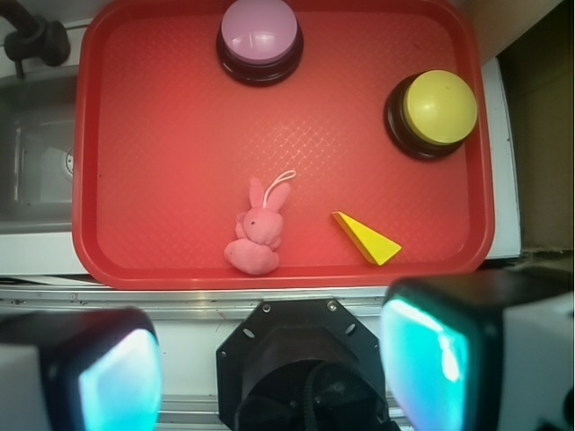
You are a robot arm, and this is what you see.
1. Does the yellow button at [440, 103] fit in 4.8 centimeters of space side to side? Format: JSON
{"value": false}
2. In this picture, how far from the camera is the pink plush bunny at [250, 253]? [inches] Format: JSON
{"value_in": 10.1}
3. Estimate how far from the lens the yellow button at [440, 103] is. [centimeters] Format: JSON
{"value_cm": 26.5}
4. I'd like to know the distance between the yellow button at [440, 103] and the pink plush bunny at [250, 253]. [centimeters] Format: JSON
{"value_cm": 22.2}
